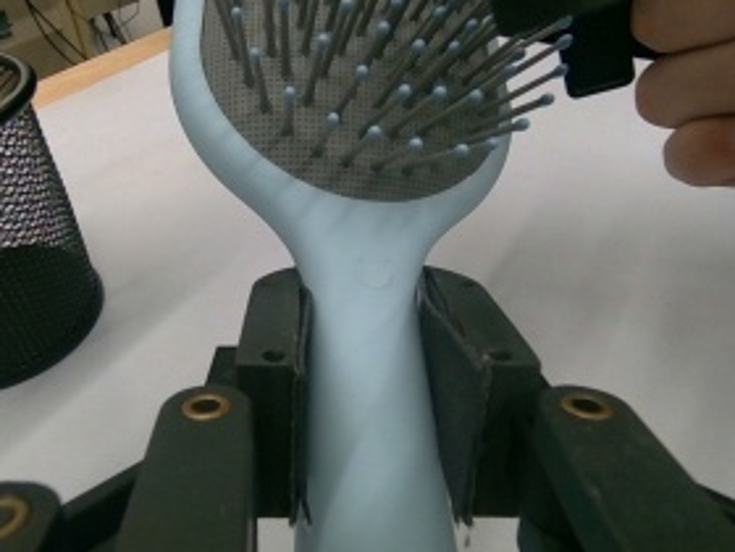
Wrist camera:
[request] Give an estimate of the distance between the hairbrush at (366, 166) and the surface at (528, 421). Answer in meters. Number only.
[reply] 0.047
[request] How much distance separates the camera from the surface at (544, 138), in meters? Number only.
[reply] 0.345
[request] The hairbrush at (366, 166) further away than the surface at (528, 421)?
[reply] Yes.
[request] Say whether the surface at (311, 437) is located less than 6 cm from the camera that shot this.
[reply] No.
